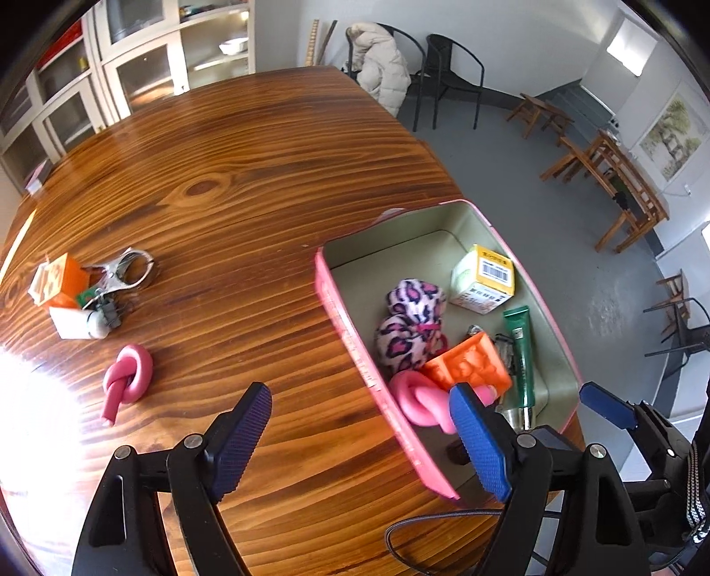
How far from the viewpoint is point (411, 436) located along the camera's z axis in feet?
0.547

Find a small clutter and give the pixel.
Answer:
(89,288)

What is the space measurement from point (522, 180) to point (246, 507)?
7.588 ft

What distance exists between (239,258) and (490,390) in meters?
0.249

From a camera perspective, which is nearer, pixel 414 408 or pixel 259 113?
pixel 414 408

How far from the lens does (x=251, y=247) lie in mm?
258

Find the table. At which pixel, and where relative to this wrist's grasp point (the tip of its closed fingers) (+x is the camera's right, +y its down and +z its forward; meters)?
(221, 177), offset (-0.178, -0.209, 0.159)

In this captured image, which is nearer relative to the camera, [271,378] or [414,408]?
[414,408]

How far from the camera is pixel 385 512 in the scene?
185mm

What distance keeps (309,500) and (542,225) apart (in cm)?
197.1

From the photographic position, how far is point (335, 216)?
288 millimetres

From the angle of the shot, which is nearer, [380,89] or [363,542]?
[363,542]

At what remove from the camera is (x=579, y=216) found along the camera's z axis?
5.547 ft

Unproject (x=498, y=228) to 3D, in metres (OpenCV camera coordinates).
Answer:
(0.793, -0.479, 1.379)

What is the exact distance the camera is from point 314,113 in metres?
0.373

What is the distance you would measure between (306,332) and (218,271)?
0.359 feet

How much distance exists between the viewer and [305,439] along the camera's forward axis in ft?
0.660

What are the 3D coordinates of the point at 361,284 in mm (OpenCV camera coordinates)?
(1, -25, 257)

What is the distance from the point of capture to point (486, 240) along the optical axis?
257 millimetres
